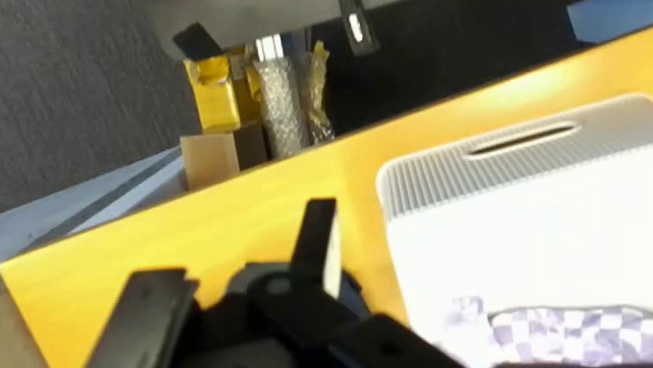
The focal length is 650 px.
Q: What's the z-distance of the basket at (545, 242) from the camera?
A: 0.496 metres from the camera.
Q: Looking at this photo, is the dress at (609, 335) farther from the camera than the spot at pixel (255, 84)?
A: No
Q: State how much farther from the camera the spot at pixel (257, 139) is than the spot at pixel (163, 263).
A: Depth difference is 0.389 metres.
Q: I'd like the distance from the camera to the spot at pixel (104, 110).
A: It's 1.491 metres away.
Q: how far away is the spot at pixel (87, 251) from the camera in this shot
A: Around 0.708 metres.
Q: Tell me how far into the scene the spot at pixel (264, 17) sits, measured from the camera.
A: Close to 0.539 metres.
Q: distance from the spot at pixel (255, 84) to the dress at (609, 335)?
A: About 0.799 metres, straight-line.
